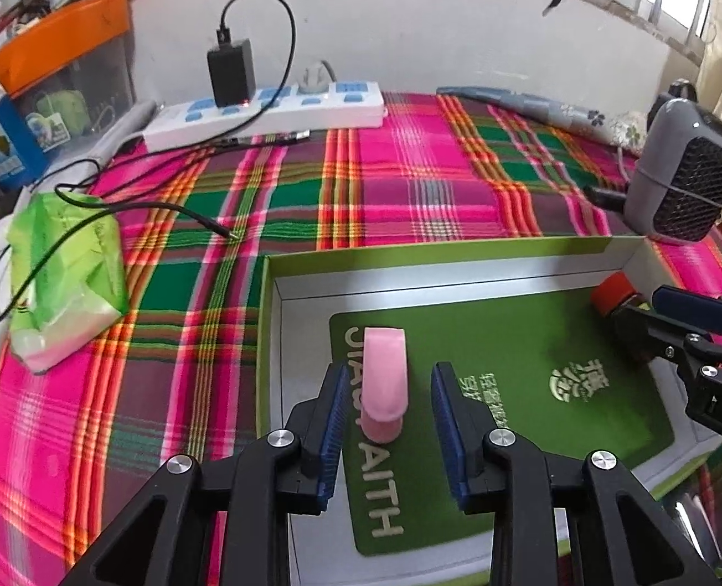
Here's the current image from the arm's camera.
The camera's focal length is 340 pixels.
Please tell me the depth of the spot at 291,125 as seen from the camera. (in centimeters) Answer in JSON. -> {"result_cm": 30}
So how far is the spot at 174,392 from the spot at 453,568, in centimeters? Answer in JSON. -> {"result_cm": 15}
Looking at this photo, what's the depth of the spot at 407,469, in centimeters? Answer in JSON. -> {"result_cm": 13}
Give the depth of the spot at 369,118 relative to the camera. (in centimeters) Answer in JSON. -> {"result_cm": 30}
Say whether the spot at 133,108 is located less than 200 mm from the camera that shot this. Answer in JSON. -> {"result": false}
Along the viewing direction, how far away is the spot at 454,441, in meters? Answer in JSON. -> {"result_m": 0.08}
